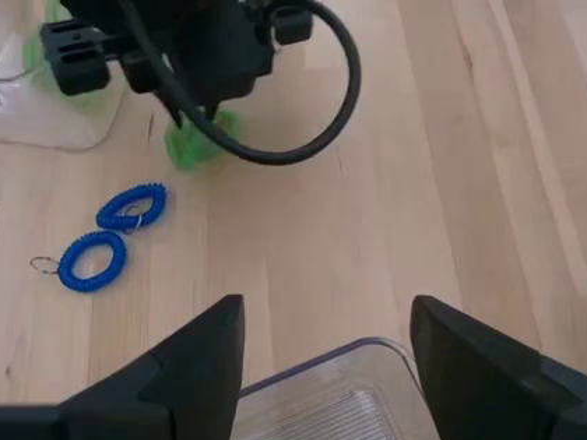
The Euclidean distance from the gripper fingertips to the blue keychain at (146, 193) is 12.0 in.
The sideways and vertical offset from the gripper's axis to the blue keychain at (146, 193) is 5.0 in to the left and 1.2 in down.
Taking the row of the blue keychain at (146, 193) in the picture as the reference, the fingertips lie below it.
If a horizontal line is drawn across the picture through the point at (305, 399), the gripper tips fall above it.
